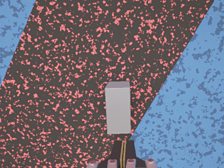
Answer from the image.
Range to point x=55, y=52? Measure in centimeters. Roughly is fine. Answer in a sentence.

The camera is 24cm from point x=55, y=52.

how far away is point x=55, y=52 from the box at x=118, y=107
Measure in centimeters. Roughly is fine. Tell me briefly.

roughly 12cm

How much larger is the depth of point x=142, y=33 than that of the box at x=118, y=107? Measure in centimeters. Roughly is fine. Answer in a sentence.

Point x=142, y=33 is 3cm farther back.

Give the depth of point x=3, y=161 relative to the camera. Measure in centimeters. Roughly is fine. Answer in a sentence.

It's 28cm away.

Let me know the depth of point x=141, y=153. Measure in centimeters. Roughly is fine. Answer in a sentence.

That's 26cm.

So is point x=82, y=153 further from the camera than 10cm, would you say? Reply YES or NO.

YES

